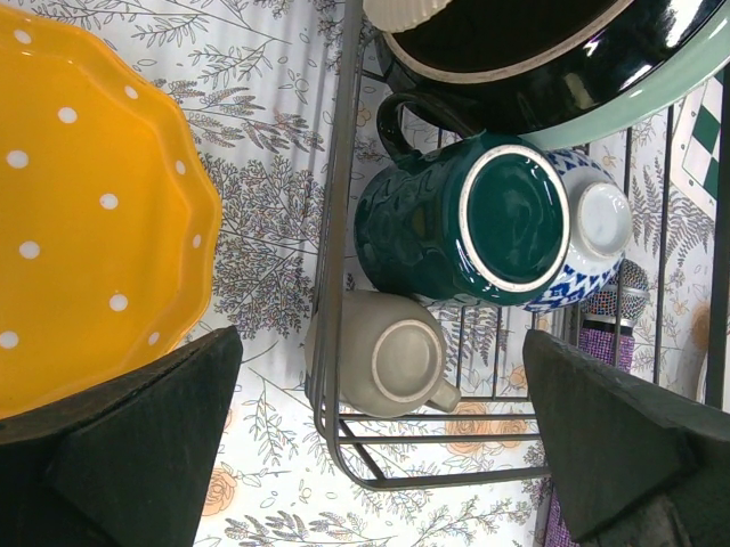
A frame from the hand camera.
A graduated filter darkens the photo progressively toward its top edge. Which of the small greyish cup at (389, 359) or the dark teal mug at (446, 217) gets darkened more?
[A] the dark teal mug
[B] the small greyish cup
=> [A] the dark teal mug
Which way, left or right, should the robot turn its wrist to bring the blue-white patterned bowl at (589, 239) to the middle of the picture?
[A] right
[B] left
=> [A] right
